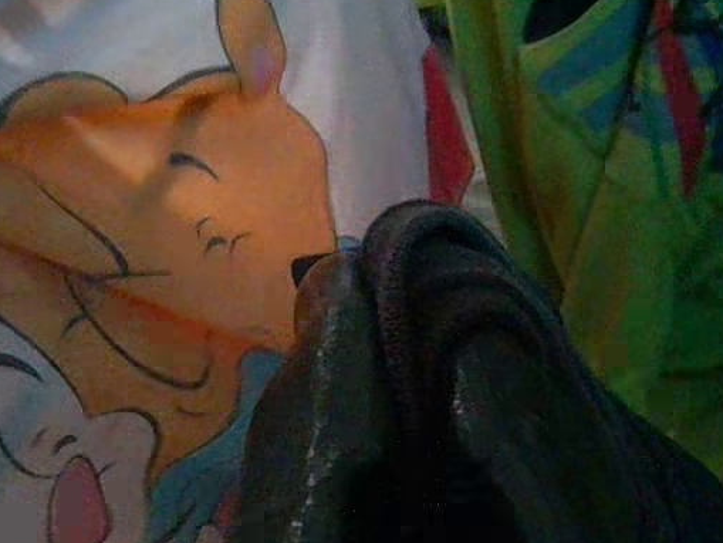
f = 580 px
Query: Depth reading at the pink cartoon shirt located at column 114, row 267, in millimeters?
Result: 165
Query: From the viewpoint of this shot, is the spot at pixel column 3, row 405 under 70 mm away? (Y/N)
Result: N.
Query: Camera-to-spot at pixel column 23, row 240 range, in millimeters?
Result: 146
